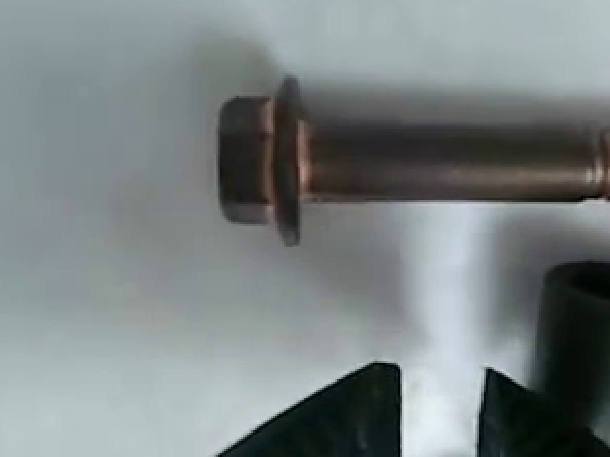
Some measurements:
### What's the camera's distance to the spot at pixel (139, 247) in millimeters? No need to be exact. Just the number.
135

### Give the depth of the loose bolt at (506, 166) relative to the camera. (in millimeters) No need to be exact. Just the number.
119

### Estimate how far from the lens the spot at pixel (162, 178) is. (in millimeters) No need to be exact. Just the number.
132

